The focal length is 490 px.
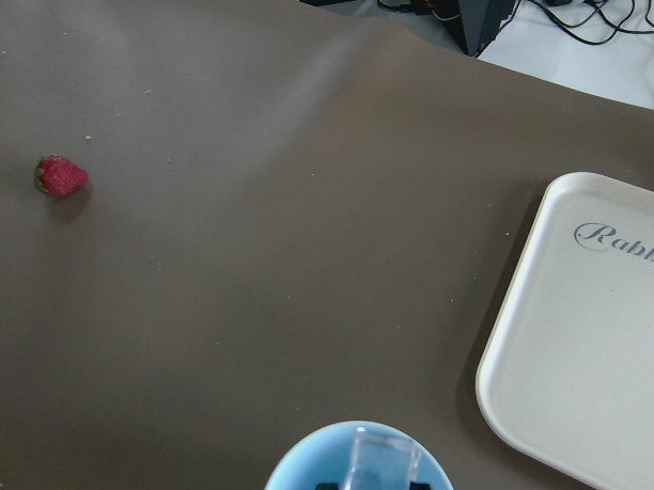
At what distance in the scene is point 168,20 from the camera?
1.734 ft

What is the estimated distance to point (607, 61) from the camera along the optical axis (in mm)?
640

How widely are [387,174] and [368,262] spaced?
0.085 meters

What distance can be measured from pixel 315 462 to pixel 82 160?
1.077 ft

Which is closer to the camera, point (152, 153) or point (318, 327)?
point (318, 327)

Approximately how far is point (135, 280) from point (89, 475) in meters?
0.125

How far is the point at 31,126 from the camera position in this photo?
43.8 centimetres

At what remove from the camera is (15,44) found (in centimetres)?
51.1

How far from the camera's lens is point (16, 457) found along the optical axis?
279 millimetres

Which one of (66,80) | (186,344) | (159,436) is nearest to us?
(159,436)

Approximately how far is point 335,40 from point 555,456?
1.353 ft

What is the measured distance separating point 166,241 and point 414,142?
0.704 ft

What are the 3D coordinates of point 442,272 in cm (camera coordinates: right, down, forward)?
(8.0, 1.9, 34.1)

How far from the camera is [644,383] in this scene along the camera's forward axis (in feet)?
0.958

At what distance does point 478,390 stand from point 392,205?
0.152 metres

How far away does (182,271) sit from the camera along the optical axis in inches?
13.67

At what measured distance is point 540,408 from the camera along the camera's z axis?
286 mm

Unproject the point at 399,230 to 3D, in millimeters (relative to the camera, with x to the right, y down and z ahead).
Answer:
(53, -11, 363)

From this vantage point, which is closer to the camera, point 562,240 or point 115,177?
point 562,240

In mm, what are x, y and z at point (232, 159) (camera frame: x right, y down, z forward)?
(-78, -71, 409)

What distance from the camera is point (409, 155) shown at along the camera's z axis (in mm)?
406

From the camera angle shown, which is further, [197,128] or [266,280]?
[197,128]

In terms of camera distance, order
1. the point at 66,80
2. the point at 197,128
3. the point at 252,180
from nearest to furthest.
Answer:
the point at 252,180 < the point at 197,128 < the point at 66,80
